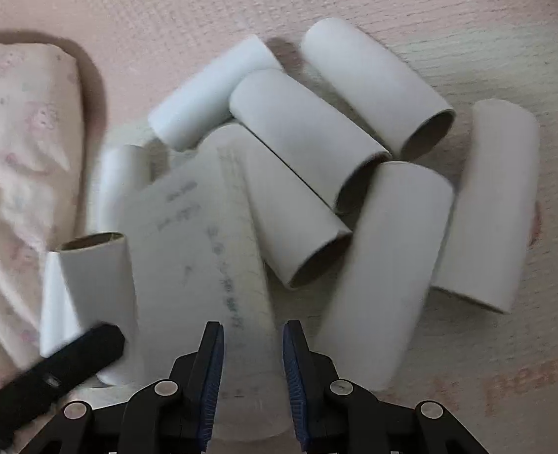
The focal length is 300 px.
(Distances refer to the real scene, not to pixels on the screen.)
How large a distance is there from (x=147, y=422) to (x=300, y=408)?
0.133 feet

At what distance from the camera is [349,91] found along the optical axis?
0.165 m

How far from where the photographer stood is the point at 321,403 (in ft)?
0.231

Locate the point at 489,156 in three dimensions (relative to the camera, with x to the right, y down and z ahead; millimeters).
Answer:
(104, -36, 120)

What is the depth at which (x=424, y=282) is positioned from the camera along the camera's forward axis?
0.127 m

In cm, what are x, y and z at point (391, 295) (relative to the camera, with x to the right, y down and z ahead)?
(5.0, 2.9, 12.5)

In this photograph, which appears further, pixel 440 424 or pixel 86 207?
pixel 86 207

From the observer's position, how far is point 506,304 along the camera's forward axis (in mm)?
105

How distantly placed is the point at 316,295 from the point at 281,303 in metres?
0.022

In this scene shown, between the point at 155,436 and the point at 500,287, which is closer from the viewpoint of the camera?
the point at 155,436

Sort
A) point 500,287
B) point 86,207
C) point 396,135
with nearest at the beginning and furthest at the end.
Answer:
point 500,287 < point 396,135 < point 86,207

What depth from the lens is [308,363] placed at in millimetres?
86

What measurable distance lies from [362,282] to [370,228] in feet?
0.080

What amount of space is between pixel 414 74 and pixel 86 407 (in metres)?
0.206

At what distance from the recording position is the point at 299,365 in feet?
0.279

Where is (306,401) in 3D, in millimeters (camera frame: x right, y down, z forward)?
(8, 46, 71)

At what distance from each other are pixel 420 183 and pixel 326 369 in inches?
3.61

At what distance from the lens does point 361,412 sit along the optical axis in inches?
2.48

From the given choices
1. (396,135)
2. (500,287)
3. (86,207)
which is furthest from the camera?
(86,207)

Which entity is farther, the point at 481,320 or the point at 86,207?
the point at 86,207

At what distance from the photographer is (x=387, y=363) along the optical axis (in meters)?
0.122

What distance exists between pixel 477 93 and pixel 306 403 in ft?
0.630

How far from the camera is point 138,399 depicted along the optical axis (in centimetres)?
6.2
